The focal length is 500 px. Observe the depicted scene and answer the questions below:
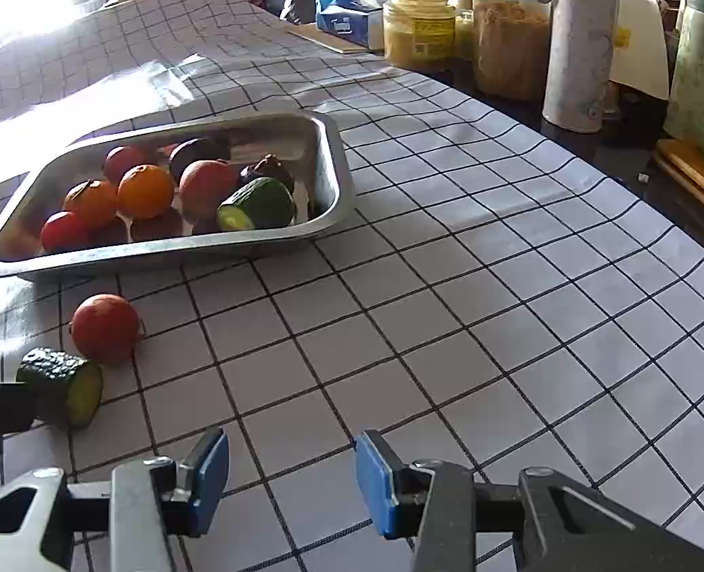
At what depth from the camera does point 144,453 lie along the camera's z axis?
20.0cm

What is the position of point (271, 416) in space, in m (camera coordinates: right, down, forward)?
(-0.035, 0.058, 0.216)

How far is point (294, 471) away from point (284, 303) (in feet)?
0.33

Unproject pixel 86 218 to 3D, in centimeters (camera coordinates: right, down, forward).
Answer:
(-18.3, -4.9, 31.5)

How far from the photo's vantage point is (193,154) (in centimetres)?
35.0

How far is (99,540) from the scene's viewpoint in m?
0.16

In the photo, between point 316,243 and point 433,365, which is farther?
point 316,243

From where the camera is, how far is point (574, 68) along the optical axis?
0.41 meters

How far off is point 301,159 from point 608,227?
0.764 feet

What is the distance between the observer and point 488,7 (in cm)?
45.6

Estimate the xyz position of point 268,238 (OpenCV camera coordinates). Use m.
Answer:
(-0.044, -0.025, 0.262)

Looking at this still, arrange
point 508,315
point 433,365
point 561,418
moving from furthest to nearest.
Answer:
1. point 508,315
2. point 433,365
3. point 561,418

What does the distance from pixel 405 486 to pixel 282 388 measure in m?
0.14

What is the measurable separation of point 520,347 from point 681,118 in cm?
39.5

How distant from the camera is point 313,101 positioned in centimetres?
48.6

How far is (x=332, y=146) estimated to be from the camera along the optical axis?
338mm

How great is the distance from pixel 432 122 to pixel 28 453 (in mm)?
407

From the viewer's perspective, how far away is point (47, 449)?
198 millimetres

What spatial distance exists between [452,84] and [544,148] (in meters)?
0.17

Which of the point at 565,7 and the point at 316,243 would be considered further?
the point at 565,7

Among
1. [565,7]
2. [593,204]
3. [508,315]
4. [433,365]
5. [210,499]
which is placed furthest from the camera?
[565,7]

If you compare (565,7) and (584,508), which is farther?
(565,7)

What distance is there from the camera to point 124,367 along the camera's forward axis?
237 millimetres
